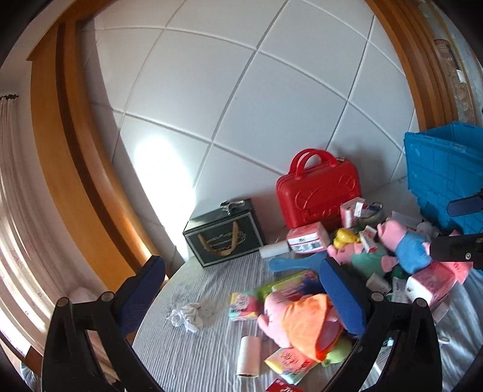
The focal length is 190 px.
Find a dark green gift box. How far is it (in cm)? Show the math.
Location: (223, 235)
Opposite edges: (188, 245), (257, 220)
Size in the image = sqrt((257 - 188)^2 + (245 - 220)^2) = 73 px
Physical size: about 27.7 cm
Distance = focal length * physical size / size in the image = 190 * 27.7 / 73 = 72.1 cm
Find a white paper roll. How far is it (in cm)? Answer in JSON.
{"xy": [249, 355], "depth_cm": 29.6}
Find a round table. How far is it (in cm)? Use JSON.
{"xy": [193, 355], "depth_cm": 35.6}
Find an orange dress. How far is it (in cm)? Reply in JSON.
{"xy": [305, 325], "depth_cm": 25.2}
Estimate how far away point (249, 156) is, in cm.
68.8
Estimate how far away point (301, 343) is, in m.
0.238
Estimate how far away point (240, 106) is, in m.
0.619
